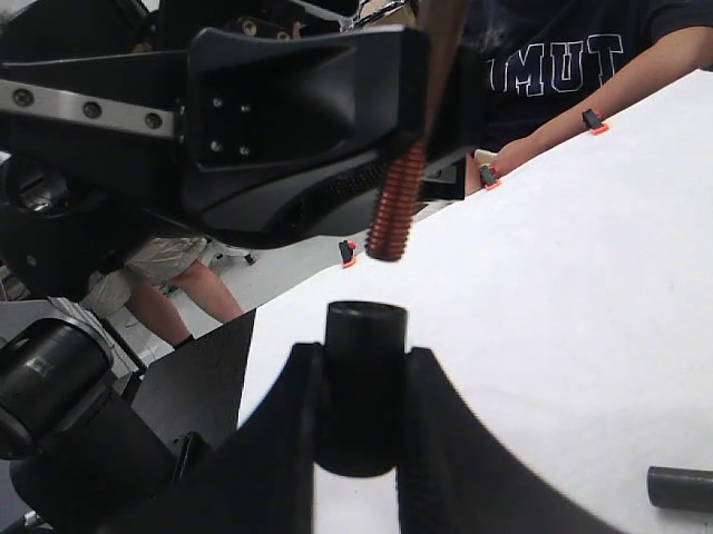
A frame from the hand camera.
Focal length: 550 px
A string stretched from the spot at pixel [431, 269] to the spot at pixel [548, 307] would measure 0.157 m.
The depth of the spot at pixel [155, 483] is 0.449 m.
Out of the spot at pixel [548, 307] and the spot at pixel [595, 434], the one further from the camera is the spot at pixel [548, 307].
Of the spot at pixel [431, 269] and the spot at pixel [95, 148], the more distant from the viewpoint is the spot at pixel [431, 269].
